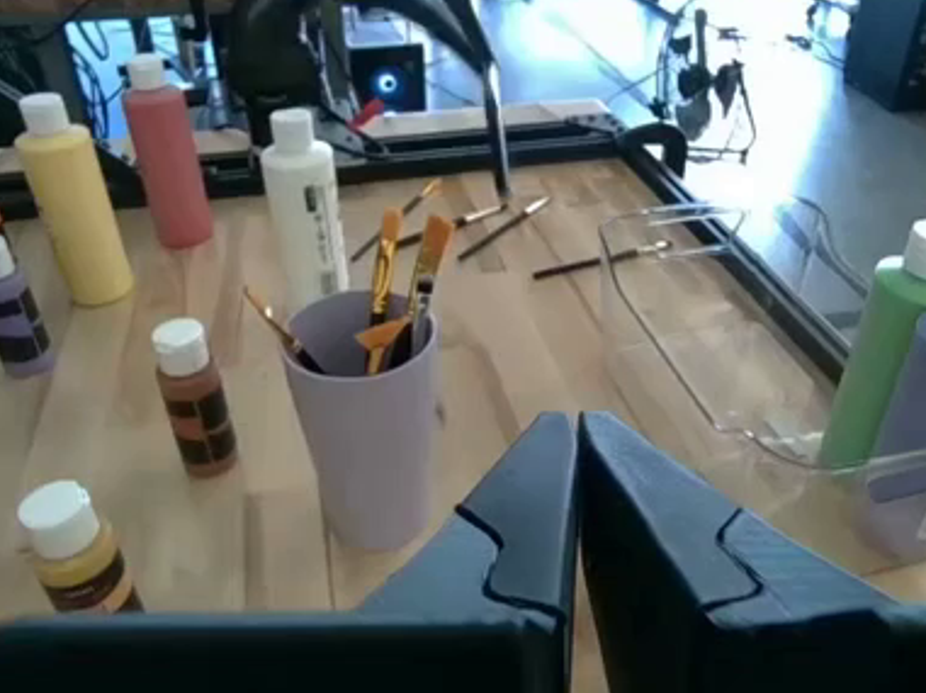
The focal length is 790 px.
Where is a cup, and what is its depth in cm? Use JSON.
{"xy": [365, 412], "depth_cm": 37.8}
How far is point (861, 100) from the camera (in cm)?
336.1
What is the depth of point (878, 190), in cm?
265.6
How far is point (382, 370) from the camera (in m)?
0.406
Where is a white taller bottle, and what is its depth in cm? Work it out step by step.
Location: (295, 161)
Opposite edges: (270, 214), (337, 201)
Size in the image = sqrt((337 - 270)^2 + (214 - 201)^2) = 68 px
Actual size ≈ 4.7 cm
Depth = focal length * actual size / size in the image = 790 * 4.7 / 68 = 54.6 cm
